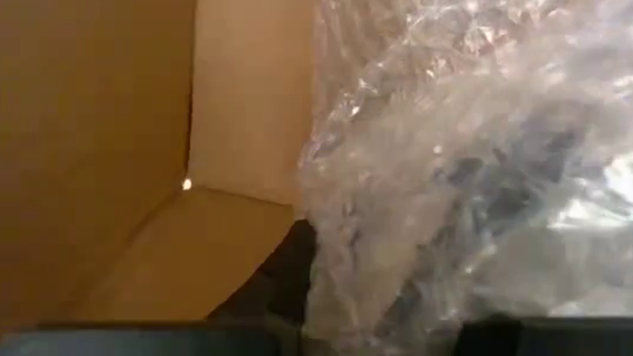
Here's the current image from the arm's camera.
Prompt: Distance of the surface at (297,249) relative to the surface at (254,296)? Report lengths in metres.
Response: 0.022 m

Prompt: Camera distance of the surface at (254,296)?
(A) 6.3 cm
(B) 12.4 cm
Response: A

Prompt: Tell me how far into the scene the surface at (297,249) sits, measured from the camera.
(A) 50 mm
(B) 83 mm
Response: B

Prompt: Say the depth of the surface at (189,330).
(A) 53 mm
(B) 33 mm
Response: B

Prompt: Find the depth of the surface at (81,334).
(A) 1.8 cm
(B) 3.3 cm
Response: B

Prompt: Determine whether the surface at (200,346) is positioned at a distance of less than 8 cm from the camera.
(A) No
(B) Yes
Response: B

